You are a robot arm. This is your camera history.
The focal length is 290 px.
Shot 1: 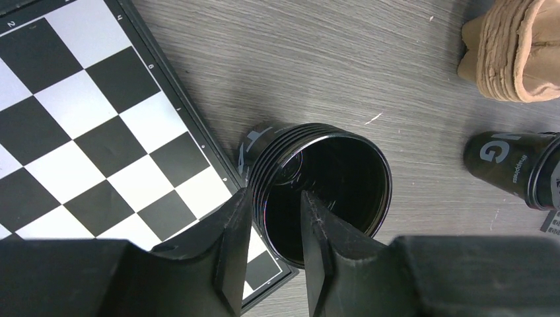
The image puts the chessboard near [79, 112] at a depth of 197 millimetres.
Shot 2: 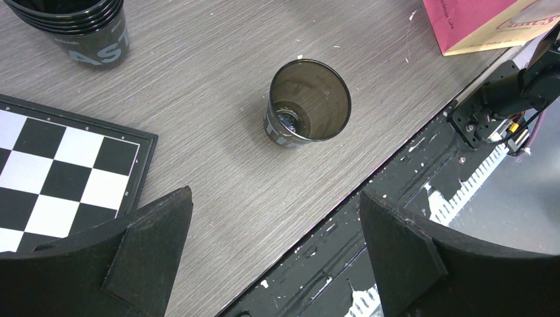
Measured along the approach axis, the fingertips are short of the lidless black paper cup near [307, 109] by 197 millimetres.
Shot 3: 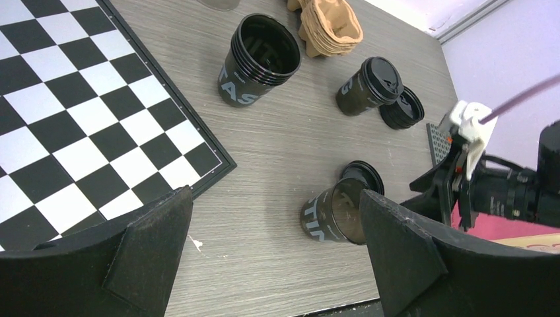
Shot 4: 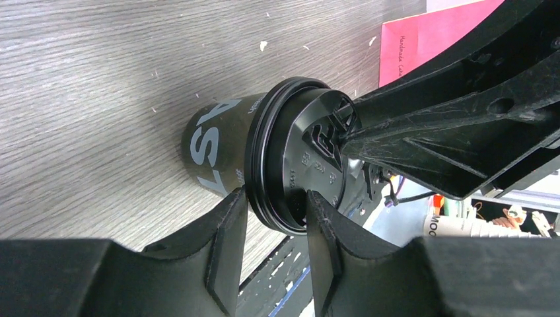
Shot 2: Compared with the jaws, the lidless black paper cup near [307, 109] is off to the right.
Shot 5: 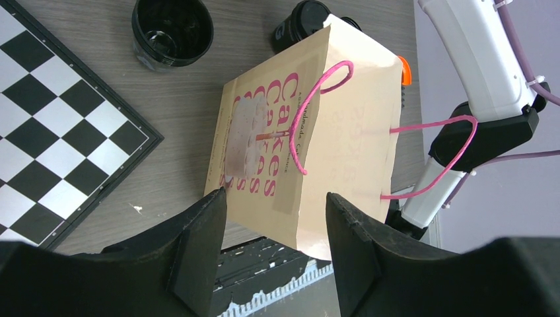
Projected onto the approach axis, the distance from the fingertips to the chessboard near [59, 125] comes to 171 millimetres.
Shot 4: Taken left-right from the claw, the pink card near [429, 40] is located 212 millimetres right.
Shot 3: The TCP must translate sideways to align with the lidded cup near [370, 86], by 153 millimetres right.
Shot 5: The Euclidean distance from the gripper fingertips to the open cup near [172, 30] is 356 millimetres.
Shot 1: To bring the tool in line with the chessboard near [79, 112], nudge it left.
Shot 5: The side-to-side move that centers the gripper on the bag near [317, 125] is 35 millimetres right.
